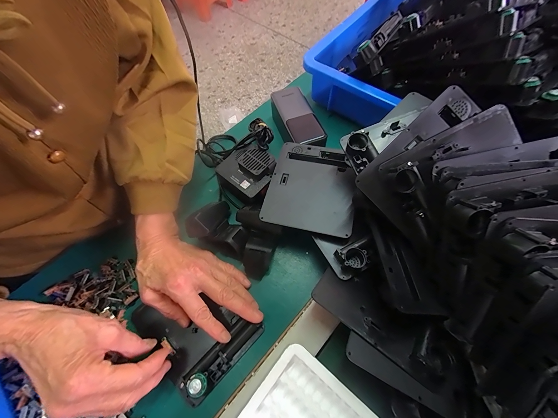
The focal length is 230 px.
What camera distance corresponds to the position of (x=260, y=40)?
197.5 cm

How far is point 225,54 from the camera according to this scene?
1.903 metres

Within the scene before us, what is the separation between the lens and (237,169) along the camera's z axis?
0.338 m

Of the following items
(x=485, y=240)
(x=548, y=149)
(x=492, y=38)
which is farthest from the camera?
(x=492, y=38)

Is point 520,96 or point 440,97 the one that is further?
point 520,96

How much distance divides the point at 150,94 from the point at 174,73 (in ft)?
0.120

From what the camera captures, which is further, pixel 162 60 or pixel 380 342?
pixel 162 60

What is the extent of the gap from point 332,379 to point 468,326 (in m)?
0.130

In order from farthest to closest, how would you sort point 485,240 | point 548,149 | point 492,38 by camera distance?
point 492,38 > point 548,149 > point 485,240

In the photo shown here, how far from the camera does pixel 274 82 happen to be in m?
1.715

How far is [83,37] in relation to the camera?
0.184 metres

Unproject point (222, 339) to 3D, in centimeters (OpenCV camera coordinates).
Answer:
(-6.2, 14.3, 25.7)

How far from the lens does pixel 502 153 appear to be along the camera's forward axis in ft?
0.658

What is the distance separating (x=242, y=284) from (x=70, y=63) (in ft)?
0.875

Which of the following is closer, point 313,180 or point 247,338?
point 247,338

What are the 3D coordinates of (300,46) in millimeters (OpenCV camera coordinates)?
(182, -1350, 1947)

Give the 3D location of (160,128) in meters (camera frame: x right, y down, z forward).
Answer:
(-0.145, -0.098, 0.286)

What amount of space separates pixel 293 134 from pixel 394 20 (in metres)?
0.227

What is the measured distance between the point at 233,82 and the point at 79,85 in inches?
69.45

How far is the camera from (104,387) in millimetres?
185

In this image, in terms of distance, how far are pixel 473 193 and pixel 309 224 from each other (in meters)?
0.154

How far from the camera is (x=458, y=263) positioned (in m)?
0.195

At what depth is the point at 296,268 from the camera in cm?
31.4
